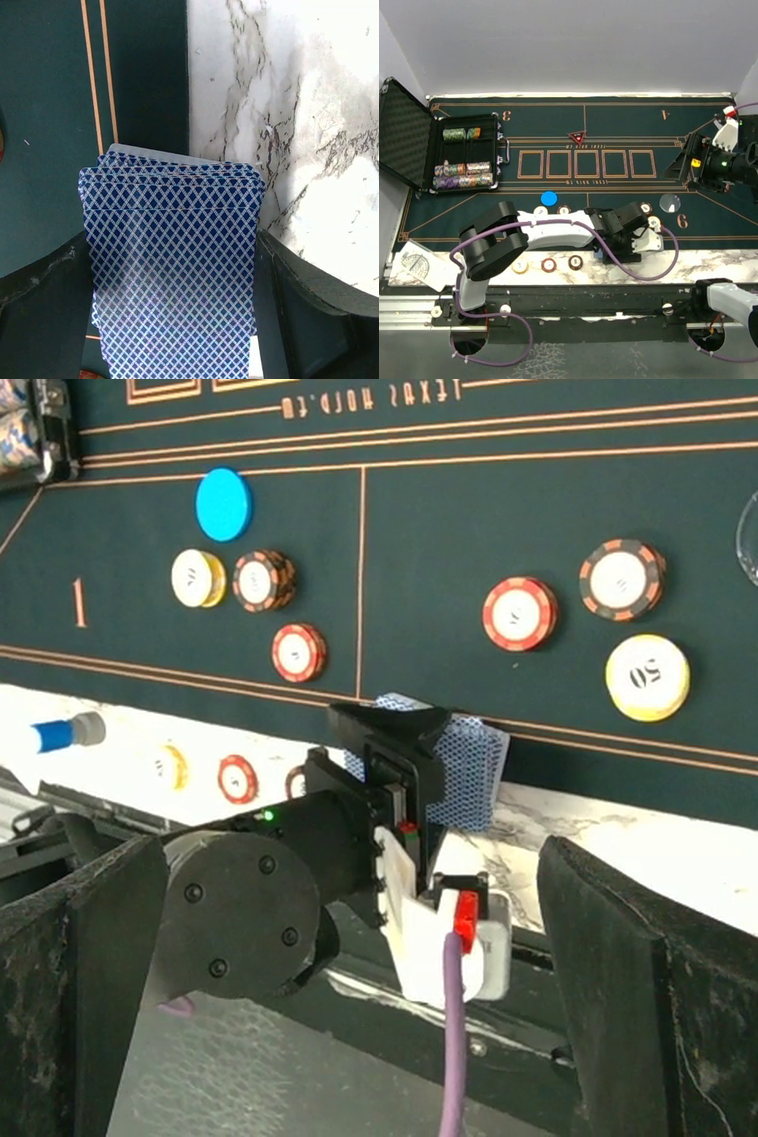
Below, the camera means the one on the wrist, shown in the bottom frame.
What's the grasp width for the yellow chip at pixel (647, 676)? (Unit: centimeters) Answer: 4.5 centimeters
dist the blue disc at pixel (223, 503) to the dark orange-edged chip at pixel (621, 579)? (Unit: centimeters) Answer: 29.3 centimeters
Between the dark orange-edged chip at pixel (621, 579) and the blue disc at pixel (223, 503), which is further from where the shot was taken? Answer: the blue disc
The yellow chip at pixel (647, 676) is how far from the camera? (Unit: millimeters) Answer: 351 millimeters
